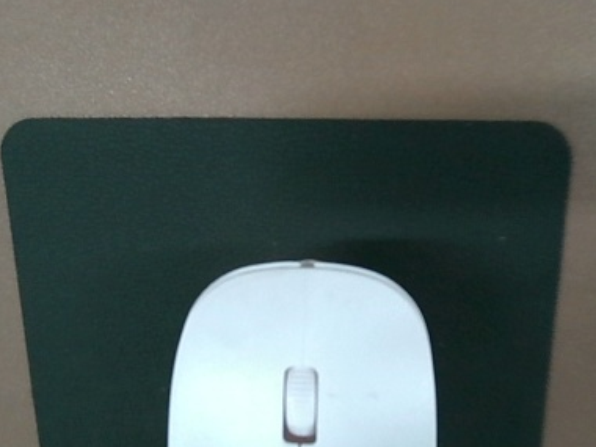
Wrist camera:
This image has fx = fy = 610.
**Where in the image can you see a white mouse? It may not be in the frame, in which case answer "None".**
(301, 419)

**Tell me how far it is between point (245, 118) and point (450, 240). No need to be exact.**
About 7 cm.

